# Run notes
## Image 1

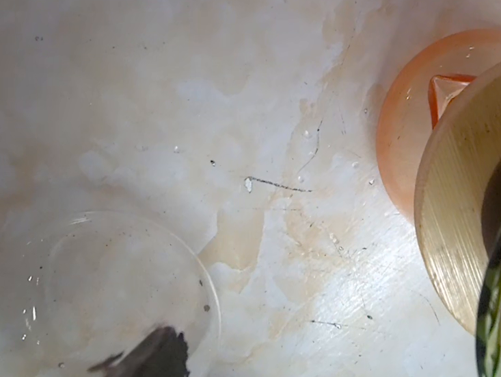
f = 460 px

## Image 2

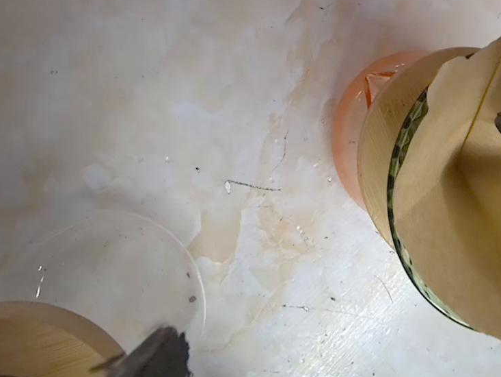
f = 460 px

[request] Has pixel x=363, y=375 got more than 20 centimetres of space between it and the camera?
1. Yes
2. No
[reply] 1
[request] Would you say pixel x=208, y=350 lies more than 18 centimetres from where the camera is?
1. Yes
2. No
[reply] 1
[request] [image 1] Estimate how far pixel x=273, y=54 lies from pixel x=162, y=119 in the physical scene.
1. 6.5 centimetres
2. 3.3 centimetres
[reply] 1
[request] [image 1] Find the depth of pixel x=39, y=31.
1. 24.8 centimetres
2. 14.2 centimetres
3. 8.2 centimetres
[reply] 1
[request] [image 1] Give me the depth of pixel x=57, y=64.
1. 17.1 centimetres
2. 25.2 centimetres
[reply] 2
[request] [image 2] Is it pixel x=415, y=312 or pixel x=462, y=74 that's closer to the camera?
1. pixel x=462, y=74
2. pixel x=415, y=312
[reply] 1
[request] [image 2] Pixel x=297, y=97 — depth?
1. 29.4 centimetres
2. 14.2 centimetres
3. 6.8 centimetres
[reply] 1
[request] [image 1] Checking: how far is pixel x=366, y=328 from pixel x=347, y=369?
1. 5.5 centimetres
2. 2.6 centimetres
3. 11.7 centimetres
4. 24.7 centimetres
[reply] 2
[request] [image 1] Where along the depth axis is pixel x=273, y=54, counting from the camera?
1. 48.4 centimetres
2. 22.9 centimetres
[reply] 2
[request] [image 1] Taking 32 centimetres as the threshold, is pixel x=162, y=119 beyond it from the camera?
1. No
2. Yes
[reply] 1
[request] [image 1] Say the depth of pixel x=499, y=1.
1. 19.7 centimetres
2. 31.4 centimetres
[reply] 1
